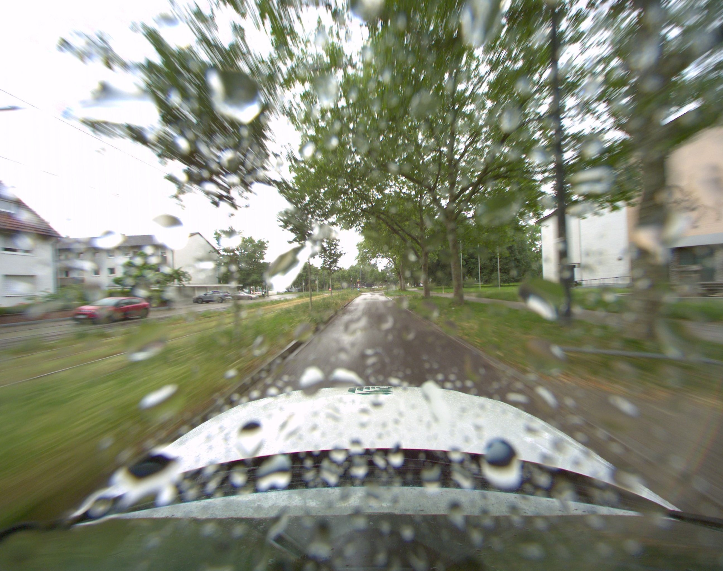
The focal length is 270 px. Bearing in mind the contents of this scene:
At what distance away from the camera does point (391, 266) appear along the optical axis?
5319cm

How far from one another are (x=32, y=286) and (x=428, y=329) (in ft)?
93.5

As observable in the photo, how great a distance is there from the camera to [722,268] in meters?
22.8

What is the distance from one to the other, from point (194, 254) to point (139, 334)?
137ft

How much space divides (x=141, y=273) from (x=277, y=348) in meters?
26.7

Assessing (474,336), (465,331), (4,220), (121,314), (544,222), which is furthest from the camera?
(544,222)

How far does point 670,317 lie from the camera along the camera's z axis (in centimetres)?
867

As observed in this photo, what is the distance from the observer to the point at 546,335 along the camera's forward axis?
6494 millimetres

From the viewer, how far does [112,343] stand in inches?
360

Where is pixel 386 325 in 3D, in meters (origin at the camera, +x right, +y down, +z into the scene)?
(0.75, 1.57, 10.28)

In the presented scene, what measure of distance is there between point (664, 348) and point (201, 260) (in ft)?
183

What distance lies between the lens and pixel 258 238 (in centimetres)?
5548

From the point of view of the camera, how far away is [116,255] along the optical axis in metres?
41.9

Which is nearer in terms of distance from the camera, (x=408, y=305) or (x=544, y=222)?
(x=408, y=305)

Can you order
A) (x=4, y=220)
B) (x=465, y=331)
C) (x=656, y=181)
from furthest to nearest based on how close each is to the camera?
(x=4, y=220)
(x=465, y=331)
(x=656, y=181)

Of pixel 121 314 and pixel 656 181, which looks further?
pixel 121 314

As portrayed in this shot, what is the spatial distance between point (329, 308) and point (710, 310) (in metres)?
13.9

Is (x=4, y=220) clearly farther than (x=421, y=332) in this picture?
Yes

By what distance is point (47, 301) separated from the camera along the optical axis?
19.3 meters

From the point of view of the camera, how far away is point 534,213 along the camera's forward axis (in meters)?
15.9

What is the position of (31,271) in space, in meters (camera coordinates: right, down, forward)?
(-24.23, -0.87, 19.56)

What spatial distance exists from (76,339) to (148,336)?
236cm

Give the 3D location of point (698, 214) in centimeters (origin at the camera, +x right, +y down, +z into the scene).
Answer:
(2870, -595, 2336)
